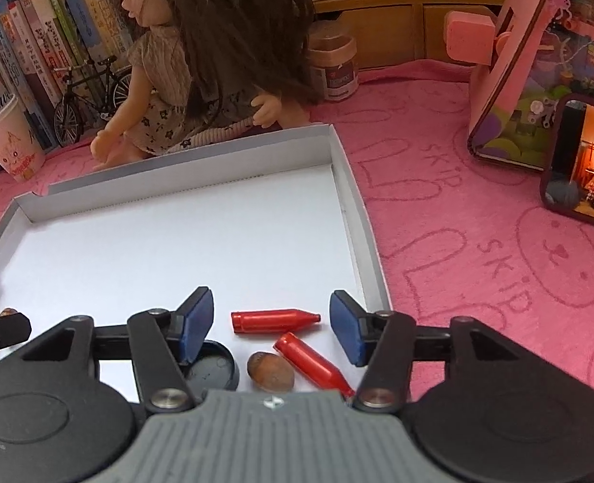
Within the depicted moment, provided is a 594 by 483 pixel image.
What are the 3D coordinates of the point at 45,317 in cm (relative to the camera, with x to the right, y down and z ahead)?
(-17.8, 5.9, 20.7)

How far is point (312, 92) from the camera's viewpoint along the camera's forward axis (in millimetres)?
276

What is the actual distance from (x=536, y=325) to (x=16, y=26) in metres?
0.579

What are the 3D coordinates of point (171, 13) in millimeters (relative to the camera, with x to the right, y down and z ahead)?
(-98, -179, 229)

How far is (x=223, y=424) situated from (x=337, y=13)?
37.2 centimetres

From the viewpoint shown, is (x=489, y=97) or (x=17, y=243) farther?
(x=17, y=243)

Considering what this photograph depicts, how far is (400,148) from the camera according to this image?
27.0 cm

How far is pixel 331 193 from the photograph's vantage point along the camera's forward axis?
24.3 centimetres

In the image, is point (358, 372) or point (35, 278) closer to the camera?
point (358, 372)

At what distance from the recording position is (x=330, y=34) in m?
0.291

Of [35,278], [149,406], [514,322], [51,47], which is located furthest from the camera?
[51,47]

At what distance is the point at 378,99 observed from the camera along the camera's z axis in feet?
1.063

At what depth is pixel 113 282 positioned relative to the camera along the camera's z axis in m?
0.221

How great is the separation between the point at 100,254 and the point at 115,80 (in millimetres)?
240

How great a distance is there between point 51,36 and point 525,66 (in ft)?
1.608

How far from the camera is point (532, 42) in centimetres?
15.9

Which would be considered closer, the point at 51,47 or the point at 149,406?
the point at 149,406

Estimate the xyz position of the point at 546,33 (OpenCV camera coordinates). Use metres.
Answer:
(0.163, -0.125, 0.157)

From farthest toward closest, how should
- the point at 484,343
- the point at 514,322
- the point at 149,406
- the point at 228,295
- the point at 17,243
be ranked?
the point at 17,243
the point at 228,295
the point at 514,322
the point at 484,343
the point at 149,406

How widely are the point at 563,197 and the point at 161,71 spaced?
1.117 feet

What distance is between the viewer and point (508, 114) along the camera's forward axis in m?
0.206

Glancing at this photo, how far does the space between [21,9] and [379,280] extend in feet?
1.613

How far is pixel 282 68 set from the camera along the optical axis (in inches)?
10.28
